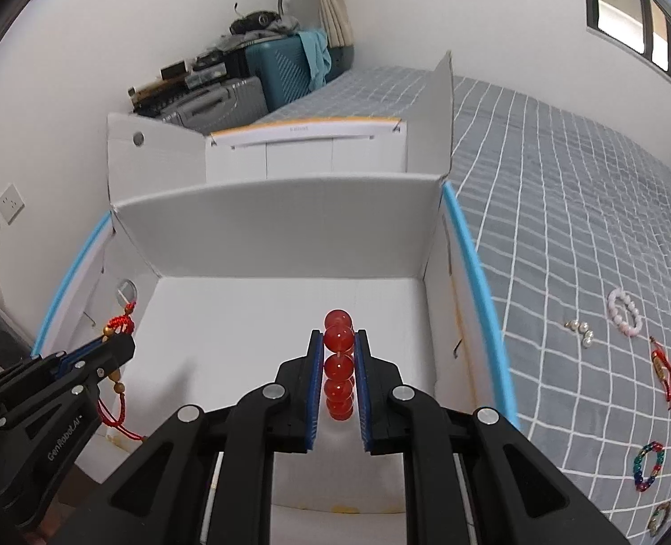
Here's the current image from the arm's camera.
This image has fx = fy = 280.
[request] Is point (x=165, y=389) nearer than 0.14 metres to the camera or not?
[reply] No
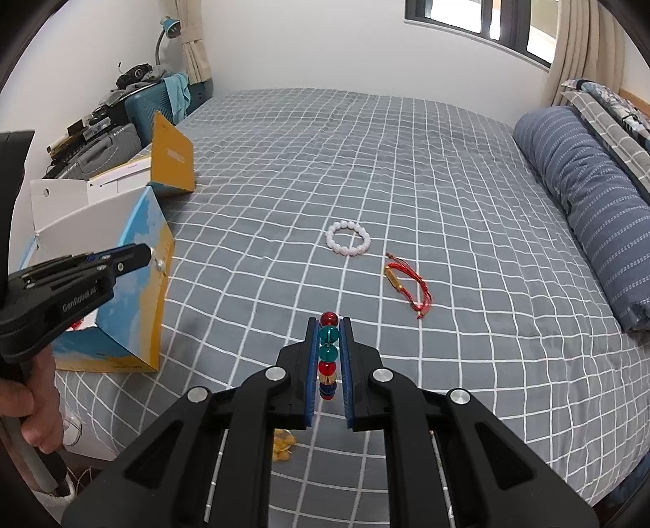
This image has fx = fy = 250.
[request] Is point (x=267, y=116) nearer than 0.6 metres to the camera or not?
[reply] No
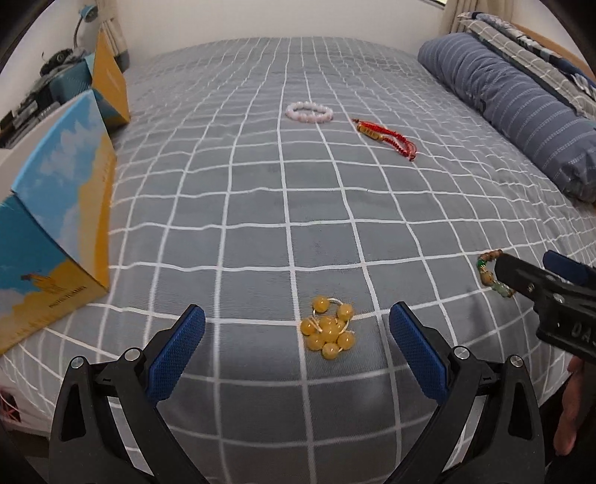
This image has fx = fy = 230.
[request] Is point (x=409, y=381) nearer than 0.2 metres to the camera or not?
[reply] Yes
